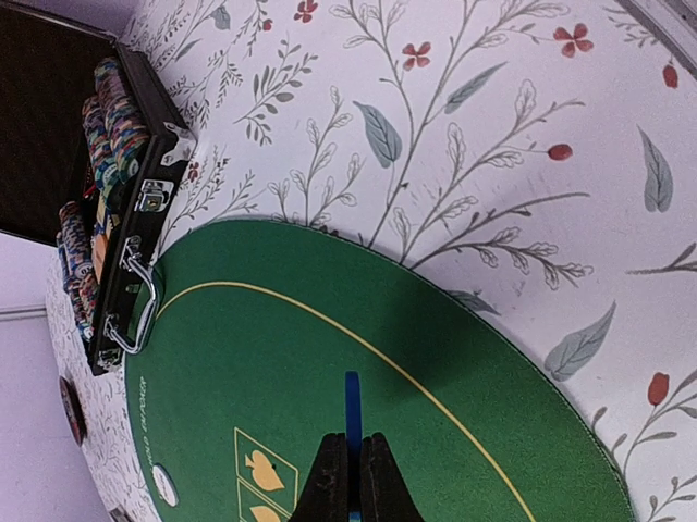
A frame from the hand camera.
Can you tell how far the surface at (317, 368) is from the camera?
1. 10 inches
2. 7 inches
2. 7 inches
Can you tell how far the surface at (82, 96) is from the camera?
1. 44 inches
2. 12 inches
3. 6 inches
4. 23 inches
2. 12 inches
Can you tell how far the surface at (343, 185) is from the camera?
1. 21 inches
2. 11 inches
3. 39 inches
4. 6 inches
4. 6 inches
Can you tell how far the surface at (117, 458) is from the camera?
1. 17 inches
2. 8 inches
1. 17 inches
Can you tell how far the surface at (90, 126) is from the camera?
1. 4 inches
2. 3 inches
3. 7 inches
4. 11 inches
4. 11 inches
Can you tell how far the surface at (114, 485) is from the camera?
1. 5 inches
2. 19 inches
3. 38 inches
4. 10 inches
2. 19 inches
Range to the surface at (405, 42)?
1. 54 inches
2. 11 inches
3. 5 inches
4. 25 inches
3. 5 inches
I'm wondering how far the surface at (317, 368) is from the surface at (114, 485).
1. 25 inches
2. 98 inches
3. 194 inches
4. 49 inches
1. 25 inches
